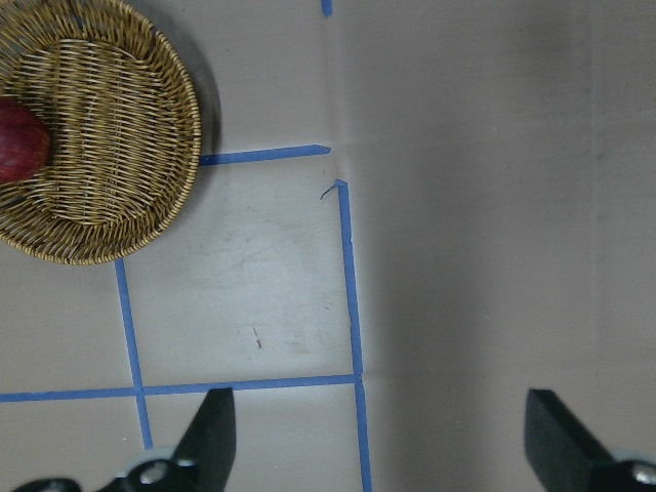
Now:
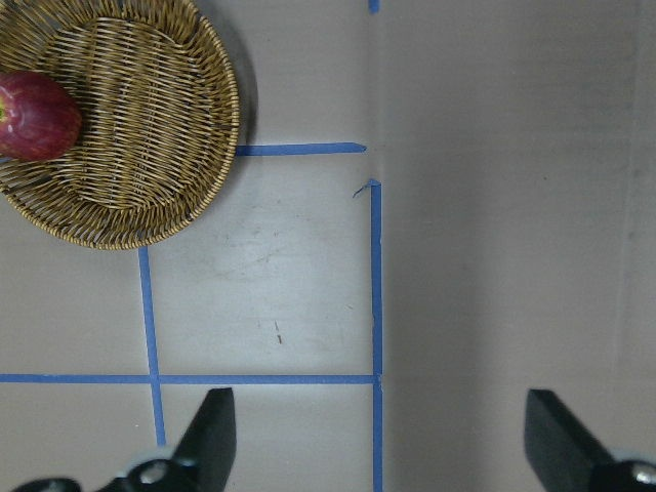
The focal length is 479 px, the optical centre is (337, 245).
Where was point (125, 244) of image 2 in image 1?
[98, 258]
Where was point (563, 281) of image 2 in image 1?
[535, 269]
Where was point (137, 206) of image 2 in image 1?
[110, 221]
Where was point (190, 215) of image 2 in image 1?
[159, 226]
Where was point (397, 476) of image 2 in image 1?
[385, 474]
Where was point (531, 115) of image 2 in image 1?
[490, 106]
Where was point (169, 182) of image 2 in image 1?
[140, 196]
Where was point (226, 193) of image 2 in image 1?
[195, 202]
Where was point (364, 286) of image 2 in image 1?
[338, 286]
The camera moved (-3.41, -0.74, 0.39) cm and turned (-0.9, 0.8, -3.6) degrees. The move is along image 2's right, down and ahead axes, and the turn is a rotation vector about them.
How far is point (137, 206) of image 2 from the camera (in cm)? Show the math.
In image 1: (110, 221)
Lens distortion: small
Corrected for the turn = (110, 221) rotated by (0.9, -0.8, 3.6) degrees = (104, 199)
Disparity in x = 104 - 137 = -33 px
Pixels from centre = 104 - 337 = -233 px
Depth = (focal length * move right - pixels from centre * move ahead) / disparity = (479 * (-3.41) - (-233) * 0.39) / (-33) = (-1633.39 - (-90.87)) / (-33) = -1542.52 / (-33) = 46.7 cm
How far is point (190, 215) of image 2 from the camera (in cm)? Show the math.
In image 1: (159, 226)
Lens distortion: small
Corrected for the turn = (159, 226) rotated by (0.9, -0.8, 3.6) degrees = (153, 207)
Disparity in x = 153 - 190 = -37 px
Pixels from centre = 153 - 337 = -184 px
Depth = (focal length * move right - pixels from centre * move ahead) / disparity = (479 * (-3.41) - (-184) * 0.39) / (-37) = (-1633.39 - (-71.76)) / (-37) = -1561.63 / (-37) = 42.2 cm
